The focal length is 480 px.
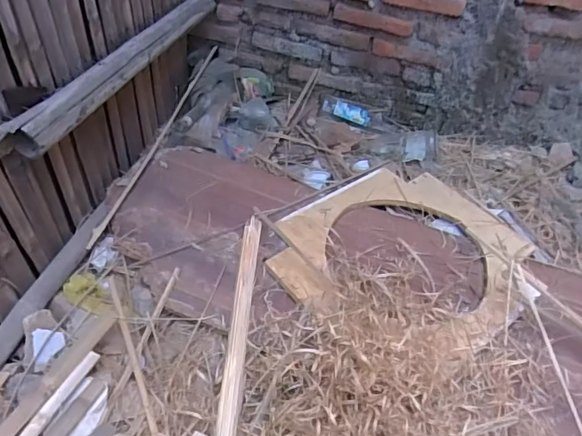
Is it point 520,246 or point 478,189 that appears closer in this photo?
point 520,246

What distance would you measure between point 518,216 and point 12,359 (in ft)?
3.464

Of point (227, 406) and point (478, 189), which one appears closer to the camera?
point (227, 406)

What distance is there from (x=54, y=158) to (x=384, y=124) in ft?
2.831

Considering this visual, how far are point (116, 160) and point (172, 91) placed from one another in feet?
0.937

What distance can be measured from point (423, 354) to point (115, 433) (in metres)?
0.477

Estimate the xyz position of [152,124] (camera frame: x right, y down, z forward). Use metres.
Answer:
(-0.356, -0.242, 1.241)

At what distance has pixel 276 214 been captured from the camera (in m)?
1.034

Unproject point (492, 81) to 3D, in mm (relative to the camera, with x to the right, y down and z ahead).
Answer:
(515, -351, 1234)

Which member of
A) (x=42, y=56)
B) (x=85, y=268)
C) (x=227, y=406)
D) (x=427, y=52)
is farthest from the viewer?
(x=427, y=52)

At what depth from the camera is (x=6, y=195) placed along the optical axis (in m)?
0.788

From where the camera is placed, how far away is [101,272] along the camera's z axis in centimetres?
97.8

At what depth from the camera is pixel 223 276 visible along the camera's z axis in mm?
931

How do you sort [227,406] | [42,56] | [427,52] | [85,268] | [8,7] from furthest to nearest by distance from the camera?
1. [427,52]
2. [85,268]
3. [42,56]
4. [8,7]
5. [227,406]

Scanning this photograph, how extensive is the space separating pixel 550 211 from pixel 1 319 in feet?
3.784

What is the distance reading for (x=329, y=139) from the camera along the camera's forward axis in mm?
1277

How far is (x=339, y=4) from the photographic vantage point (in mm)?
1239

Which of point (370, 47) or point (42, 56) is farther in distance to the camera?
point (370, 47)

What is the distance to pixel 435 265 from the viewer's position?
3.145 feet

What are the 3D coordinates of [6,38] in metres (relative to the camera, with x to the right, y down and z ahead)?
(-0.426, -0.270, 0.723)

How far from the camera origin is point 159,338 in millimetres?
861

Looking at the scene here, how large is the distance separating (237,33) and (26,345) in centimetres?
95.3

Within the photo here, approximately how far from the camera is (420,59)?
1250 mm
